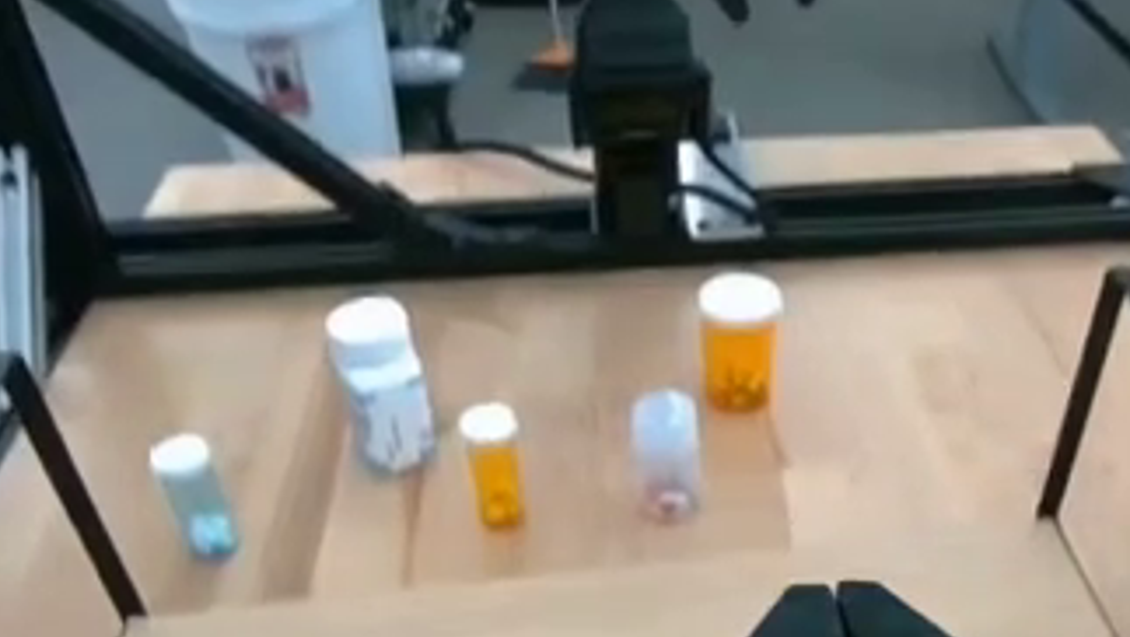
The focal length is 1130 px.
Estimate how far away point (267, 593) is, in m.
0.54
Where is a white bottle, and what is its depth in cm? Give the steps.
Location: (369, 327)
Edges: (358, 299), (407, 470)
Apparent size = sqrt((407 - 358)^2 + (470 - 299)^2) = 178 px
True size ≈ 9.4 cm
Distance = focal length * true size / apparent size = 1130 * 9.4 / 178 = 59.7 cm
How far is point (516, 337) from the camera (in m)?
0.70
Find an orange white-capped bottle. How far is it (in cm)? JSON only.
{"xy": [484, 425], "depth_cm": 54.0}
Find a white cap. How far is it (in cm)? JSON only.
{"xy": [739, 299], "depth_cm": 61.6}
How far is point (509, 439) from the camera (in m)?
0.54
